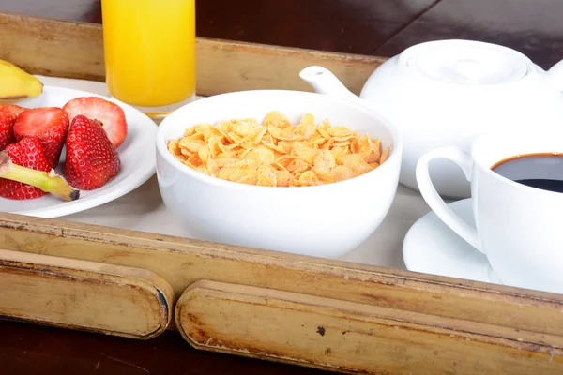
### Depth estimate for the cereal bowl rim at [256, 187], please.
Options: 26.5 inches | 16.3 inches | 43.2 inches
26.5 inches

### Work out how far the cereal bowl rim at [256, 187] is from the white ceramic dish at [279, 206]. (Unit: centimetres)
1.6 centimetres

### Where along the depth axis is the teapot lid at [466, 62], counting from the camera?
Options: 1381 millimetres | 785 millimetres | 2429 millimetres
785 millimetres

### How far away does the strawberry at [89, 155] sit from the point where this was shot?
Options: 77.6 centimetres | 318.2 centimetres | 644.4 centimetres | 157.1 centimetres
77.6 centimetres

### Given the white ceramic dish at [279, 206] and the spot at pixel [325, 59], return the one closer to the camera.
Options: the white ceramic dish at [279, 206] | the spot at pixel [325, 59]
the white ceramic dish at [279, 206]

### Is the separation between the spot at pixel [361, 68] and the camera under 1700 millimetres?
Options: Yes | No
Yes

